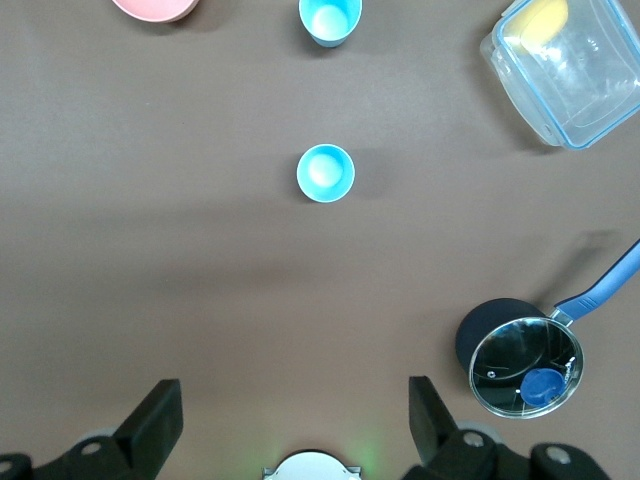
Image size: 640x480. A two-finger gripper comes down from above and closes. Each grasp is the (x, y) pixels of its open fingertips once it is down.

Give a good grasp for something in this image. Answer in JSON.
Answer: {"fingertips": [[295, 163], [355, 166]]}

